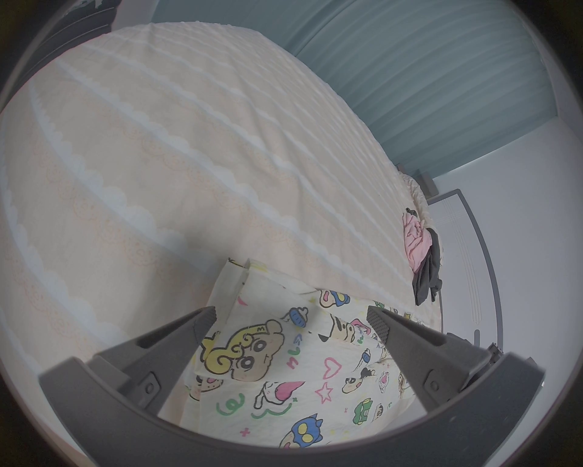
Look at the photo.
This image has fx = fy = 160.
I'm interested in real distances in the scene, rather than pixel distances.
How distant is the point at (424, 264) from the point at (376, 188)? Round it. Answer in a sentence. It comes to 33 centimetres.
What's the length of the vector from the point at (377, 287) to the point at (405, 153)? Round it. Tell me briefly. Somewhere around 160 centimetres.
What's the depth to the point at (405, 153)? Round it. Tell me briefly. About 122 centimetres.
Need depth of the point at (424, 264) from the camera. Round it. Answer in a sentence. Its depth is about 45 centimetres.
the point at (408, 186) or the point at (376, 188) nearer to camera
Answer in a sentence. The point at (376, 188) is nearer.
Work out whether the point at (405, 205) or the point at (377, 287) is the more distant one. Answer in a sentence. My answer is the point at (405, 205).
From the point at (408, 186), how far is the point at (328, 163)? Round it. Answer in a sentence. I get 120 centimetres.
